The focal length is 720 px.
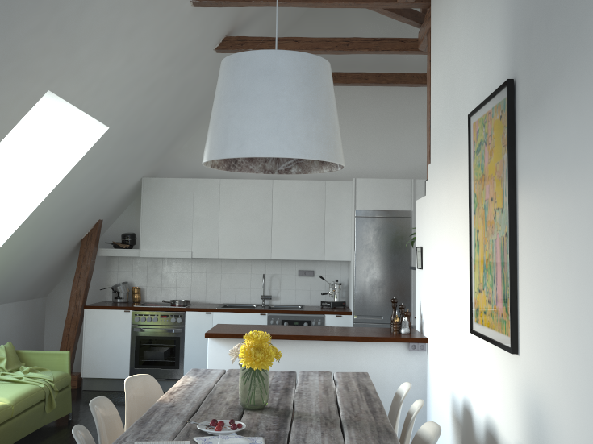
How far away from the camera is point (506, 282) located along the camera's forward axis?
3.15m

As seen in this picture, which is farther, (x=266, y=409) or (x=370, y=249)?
(x=370, y=249)

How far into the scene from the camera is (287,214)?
8101 millimetres

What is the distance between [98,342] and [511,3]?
6028 millimetres

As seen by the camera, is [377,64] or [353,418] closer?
[353,418]

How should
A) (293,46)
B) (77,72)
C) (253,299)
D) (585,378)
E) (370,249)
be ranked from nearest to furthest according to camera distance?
(585,378) < (77,72) < (293,46) < (370,249) < (253,299)

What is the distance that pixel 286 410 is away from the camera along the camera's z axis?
136 inches

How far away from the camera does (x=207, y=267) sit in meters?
8.55

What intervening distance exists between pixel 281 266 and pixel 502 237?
546 cm

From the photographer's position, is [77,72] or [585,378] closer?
[585,378]

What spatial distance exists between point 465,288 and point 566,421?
1652mm

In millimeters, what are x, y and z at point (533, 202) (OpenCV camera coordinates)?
(939, -77, 2844)

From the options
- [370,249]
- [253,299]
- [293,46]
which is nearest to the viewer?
[293,46]

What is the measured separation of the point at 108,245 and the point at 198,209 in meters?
1.31

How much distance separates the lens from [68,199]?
6669mm

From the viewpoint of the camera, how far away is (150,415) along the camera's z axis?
10.8 feet

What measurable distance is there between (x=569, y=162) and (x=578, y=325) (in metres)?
0.55

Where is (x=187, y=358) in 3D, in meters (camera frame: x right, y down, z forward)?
(-1.17, 1.48, 7.77)

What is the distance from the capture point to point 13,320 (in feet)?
25.1

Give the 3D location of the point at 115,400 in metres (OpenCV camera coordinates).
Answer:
(-1.85, 1.82, 7.38)

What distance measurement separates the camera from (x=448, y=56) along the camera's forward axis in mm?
4666

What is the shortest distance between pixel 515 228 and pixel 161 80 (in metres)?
4.12

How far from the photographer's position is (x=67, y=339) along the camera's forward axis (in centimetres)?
794
